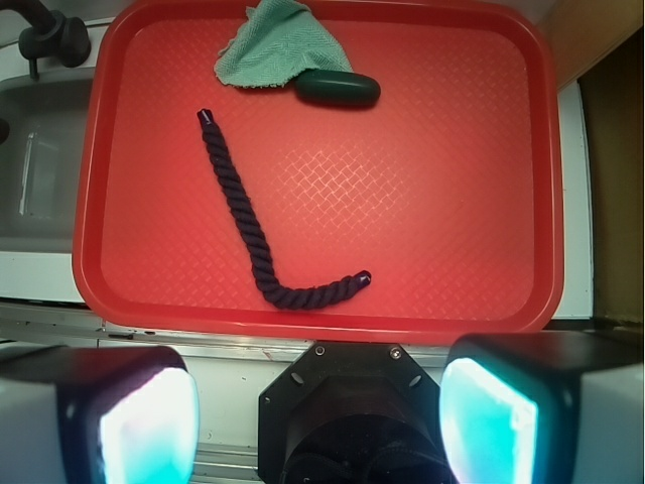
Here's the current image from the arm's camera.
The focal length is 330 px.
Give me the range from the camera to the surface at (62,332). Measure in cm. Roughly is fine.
29 cm
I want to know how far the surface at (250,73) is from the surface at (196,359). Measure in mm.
253 mm
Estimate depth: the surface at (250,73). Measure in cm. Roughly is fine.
29 cm
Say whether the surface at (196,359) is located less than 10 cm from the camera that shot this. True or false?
False
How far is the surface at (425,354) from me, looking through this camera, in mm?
265 mm
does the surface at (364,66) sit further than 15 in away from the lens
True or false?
False
